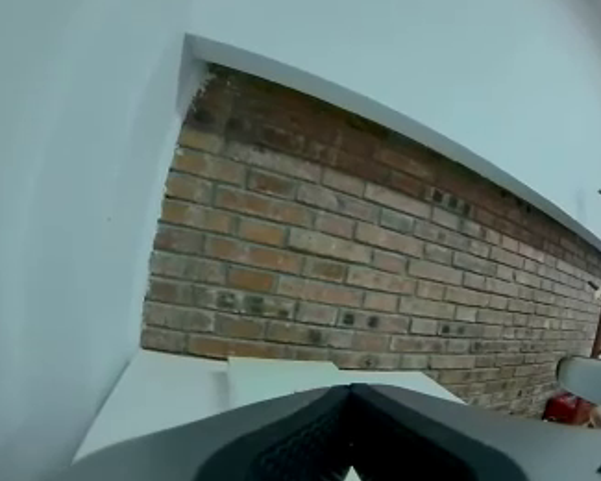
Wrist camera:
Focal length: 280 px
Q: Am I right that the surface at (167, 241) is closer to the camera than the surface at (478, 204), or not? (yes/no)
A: yes
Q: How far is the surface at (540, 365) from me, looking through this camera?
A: The camera is 96.4 cm from the surface at (540, 365).
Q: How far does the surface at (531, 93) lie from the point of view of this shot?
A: The camera is 71.5 cm from the surface at (531, 93).
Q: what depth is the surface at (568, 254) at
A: 101.6 cm.
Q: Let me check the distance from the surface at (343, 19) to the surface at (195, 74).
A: Looks like 35.1 cm.
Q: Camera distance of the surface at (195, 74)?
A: It's roughly 57.7 cm from the lens.
